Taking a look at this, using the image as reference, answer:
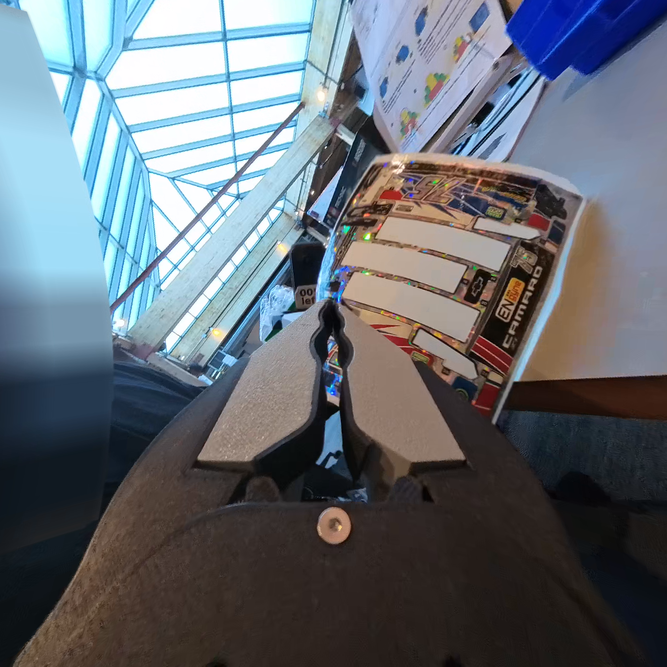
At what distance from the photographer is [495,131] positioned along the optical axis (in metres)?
0.523

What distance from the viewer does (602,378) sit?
0.110 metres

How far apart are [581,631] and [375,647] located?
0.029m

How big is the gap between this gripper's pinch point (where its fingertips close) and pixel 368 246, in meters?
0.059

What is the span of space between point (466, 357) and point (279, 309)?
103.1 cm

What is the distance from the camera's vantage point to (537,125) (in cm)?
34.9

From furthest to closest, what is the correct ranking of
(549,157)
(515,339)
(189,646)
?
(549,157) → (515,339) → (189,646)

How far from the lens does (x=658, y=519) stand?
167mm

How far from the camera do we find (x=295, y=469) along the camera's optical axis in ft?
0.232

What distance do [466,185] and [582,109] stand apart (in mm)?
213

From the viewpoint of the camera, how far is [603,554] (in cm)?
16.7

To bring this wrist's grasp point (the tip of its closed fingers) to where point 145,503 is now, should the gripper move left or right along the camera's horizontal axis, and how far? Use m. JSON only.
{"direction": "left", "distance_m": 0.037}

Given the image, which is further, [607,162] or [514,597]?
[607,162]

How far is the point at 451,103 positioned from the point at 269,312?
2.801 feet

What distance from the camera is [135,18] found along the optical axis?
4606 millimetres

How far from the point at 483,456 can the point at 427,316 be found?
96mm

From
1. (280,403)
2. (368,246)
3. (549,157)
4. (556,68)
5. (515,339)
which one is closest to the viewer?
(280,403)

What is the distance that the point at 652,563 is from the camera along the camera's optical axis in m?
0.149

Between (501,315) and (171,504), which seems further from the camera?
(501,315)

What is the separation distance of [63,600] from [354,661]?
0.154 ft

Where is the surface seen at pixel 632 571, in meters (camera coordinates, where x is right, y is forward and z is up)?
(0.162, 0.152, -0.129)

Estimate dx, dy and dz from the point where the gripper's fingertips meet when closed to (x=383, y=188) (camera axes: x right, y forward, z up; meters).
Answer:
(0.036, 0.046, 0.089)

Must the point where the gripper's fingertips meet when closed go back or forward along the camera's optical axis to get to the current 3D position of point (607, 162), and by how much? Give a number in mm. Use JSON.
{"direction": "forward", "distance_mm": 33}

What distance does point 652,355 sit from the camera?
0.100 m

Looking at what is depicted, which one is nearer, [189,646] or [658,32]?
[189,646]

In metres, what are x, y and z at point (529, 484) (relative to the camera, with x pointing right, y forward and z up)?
(0.042, 0.060, -0.033)

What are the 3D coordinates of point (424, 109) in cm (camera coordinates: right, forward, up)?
(19.5, 60.1, 48.1)
